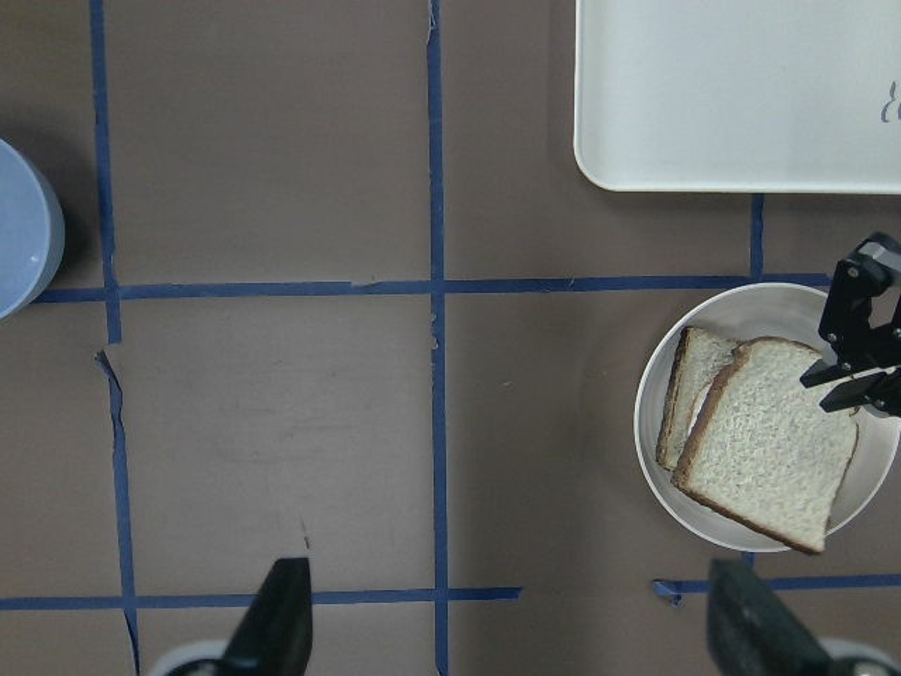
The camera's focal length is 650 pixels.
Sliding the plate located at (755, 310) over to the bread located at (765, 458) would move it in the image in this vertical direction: down.
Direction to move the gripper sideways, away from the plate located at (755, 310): left.
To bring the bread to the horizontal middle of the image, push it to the left.
